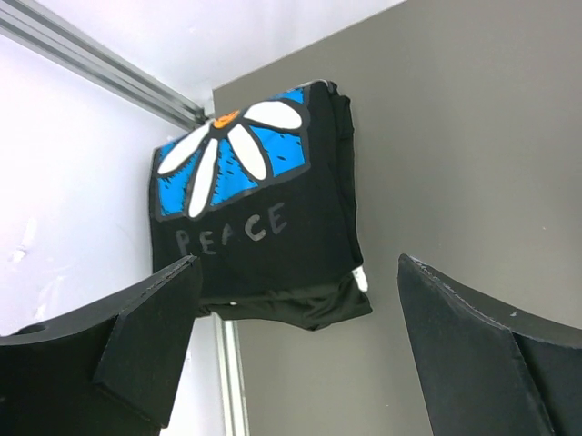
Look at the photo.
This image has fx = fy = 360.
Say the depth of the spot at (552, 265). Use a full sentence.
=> The spot at (552, 265) has a depth from the camera of 29.0 centimetres.
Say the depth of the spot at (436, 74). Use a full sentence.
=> The spot at (436, 74) has a depth from the camera of 35.6 centimetres.
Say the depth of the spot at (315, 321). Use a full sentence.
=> The spot at (315, 321) has a depth from the camera of 34.9 centimetres.
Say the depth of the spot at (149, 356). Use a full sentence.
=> The spot at (149, 356) has a depth from the camera of 10.0 centimetres.
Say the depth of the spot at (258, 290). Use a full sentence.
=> The spot at (258, 290) has a depth from the camera of 35.8 centimetres.
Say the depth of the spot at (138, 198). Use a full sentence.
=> The spot at (138, 198) has a depth from the camera of 41.6 centimetres.
